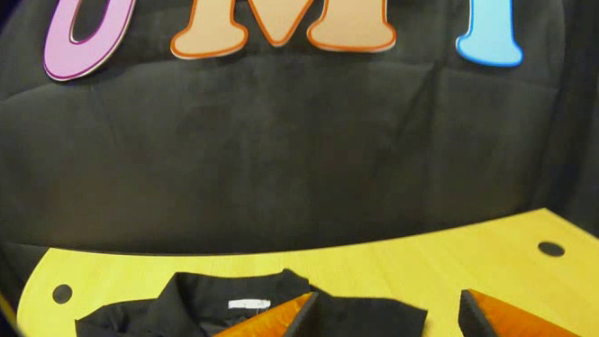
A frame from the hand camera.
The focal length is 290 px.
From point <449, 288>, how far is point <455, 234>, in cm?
~16.8 cm.
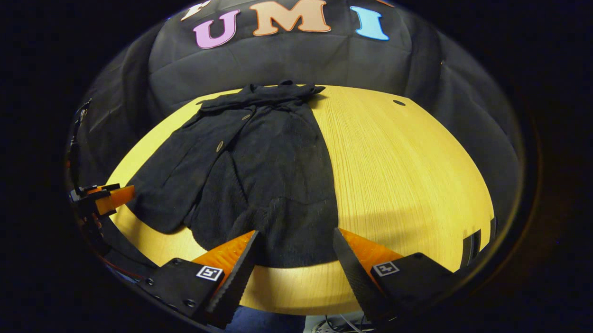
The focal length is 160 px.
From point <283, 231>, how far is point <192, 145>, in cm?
~26.4 cm.
